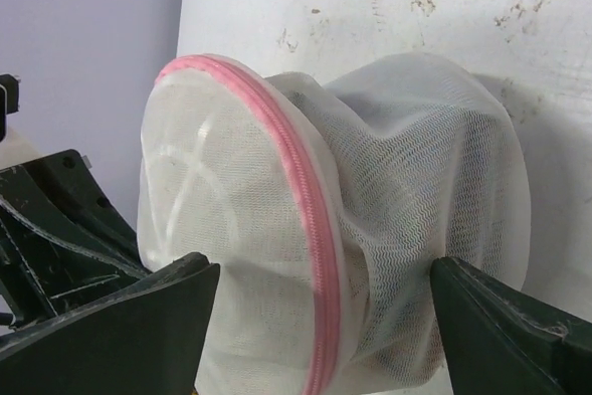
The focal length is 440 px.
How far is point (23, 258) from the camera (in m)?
0.24
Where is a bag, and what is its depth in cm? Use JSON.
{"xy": [326, 185], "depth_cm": 13.4}
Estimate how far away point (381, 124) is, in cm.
15.6
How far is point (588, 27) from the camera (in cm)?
18.2
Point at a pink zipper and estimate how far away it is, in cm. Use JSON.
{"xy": [246, 81], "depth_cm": 14.5}
